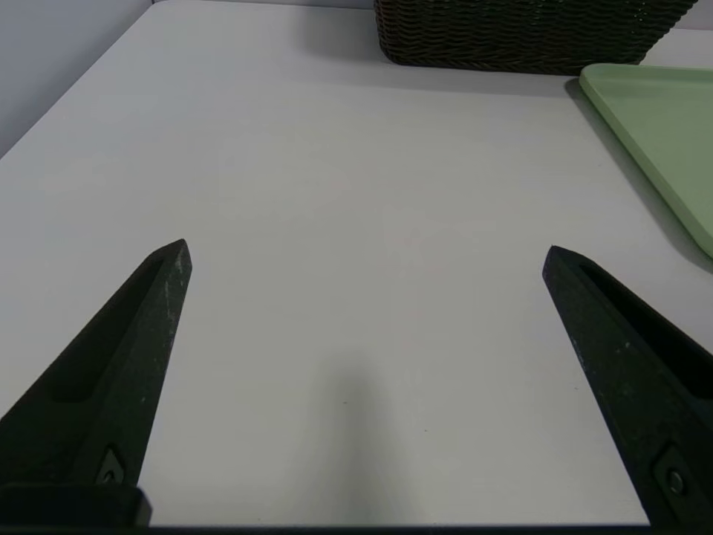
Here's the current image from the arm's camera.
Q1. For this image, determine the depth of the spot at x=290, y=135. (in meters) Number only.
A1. 0.339

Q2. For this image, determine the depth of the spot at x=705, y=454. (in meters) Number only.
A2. 0.073

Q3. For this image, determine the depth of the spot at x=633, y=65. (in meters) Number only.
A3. 0.446

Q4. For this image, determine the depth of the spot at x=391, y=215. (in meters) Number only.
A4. 0.283

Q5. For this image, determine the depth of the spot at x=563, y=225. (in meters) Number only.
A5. 0.288

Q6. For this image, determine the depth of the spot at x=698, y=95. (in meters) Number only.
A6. 0.431

